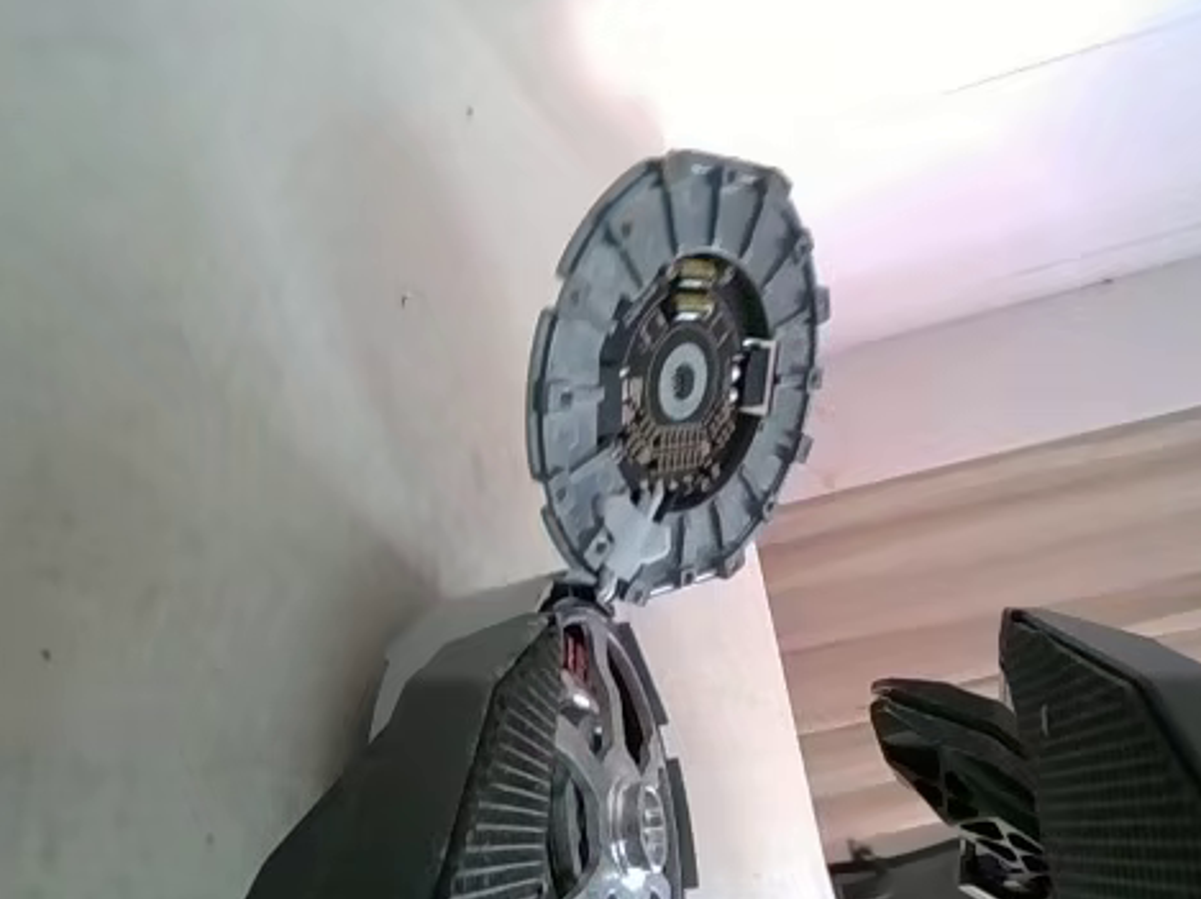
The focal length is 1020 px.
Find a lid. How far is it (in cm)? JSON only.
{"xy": [674, 367], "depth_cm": 18.3}
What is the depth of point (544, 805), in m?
0.108
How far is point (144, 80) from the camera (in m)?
0.129
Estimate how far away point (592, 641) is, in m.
0.173
